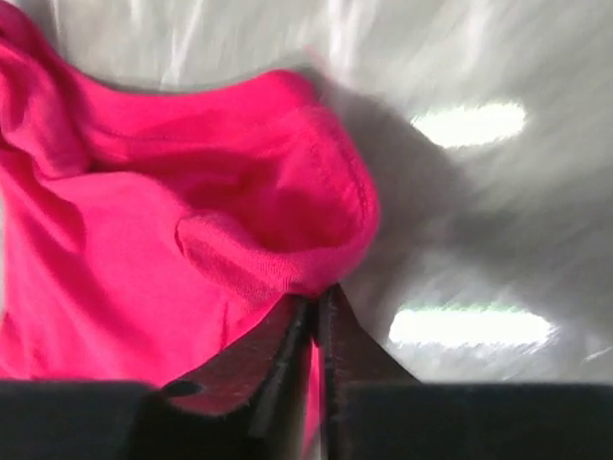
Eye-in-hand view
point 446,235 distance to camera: 0.16 meters
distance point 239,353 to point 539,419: 0.07 meters
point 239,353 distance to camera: 0.09 meters
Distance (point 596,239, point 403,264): 0.06 meters
